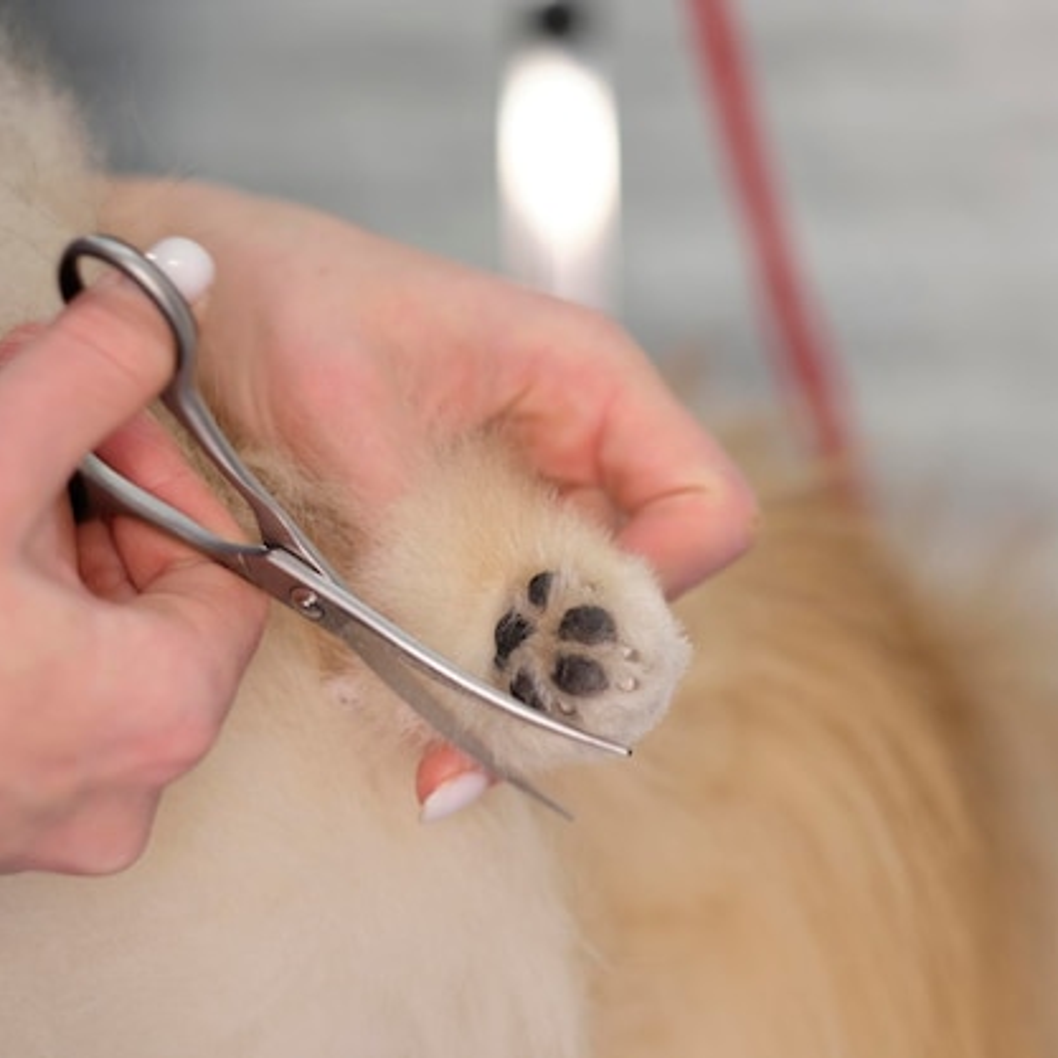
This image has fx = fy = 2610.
The camera sees the scissors at (287, 541) at a depth of 546 mm.
Between point (617, 868) and point (36, 638), the one that lies farther from the camera is point (617, 868).
The camera depth at point (254, 749) is 606 mm.
The depth of point (554, 589) is 571 mm.
A straight line from point (554, 589) to the scissors at (287, 541) would be 61 mm long.
